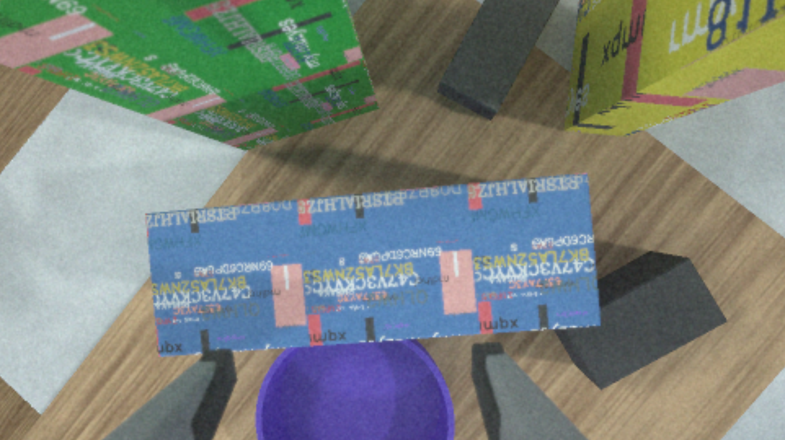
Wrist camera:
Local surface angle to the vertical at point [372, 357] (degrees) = 90
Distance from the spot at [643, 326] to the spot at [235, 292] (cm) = 18.6
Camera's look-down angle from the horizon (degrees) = 88
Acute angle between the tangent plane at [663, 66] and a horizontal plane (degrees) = 90
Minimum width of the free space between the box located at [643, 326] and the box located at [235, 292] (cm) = 1.7
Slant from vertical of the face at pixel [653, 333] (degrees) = 90
